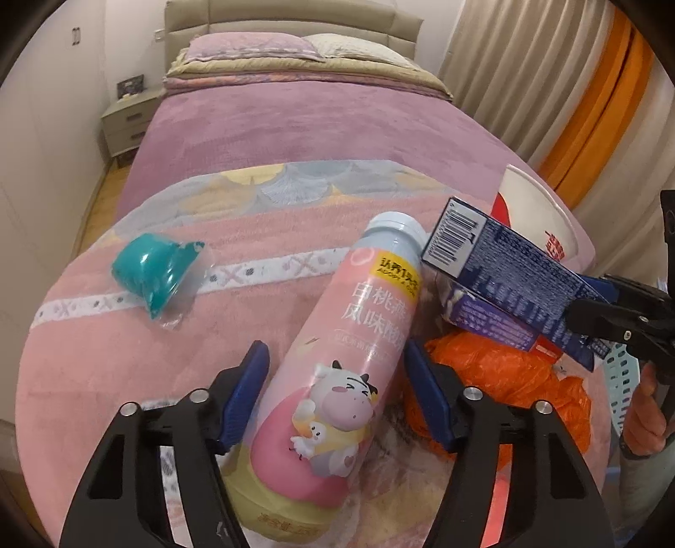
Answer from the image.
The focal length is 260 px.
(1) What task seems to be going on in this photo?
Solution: Grippers seem to be picking up or sorting items lying on a bed.
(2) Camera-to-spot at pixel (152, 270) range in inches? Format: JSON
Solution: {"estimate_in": 4.5}
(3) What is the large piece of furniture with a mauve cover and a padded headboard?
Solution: It is a bed.
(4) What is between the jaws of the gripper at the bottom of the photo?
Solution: A pink drink bottle
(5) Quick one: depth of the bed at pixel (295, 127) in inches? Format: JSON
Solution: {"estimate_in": 25.8}
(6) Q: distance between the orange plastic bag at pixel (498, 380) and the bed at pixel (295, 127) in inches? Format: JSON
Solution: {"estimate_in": 30.4}
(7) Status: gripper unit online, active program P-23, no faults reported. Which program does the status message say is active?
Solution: P-23
